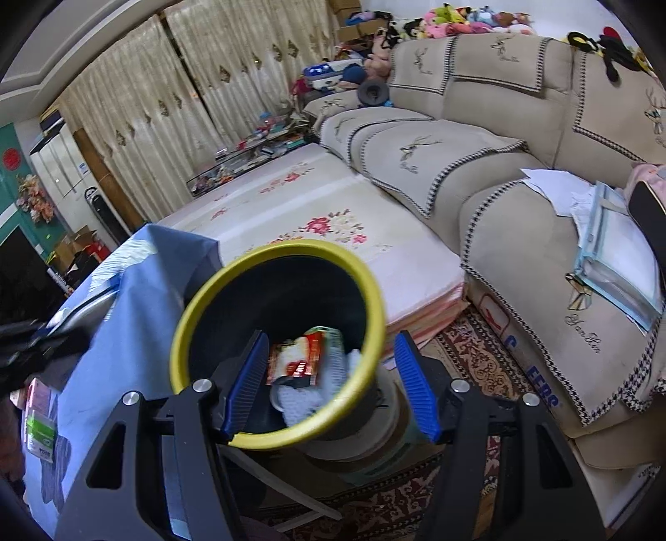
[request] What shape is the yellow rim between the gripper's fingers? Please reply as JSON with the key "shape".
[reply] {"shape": "round"}
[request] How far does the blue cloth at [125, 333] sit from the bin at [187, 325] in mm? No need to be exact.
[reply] 82
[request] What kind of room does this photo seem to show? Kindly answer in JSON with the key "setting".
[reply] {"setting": "living room"}
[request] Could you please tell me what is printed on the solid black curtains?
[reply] The curtains are actually cream-coloured rather than black, and they have a small repeated pattern on them.
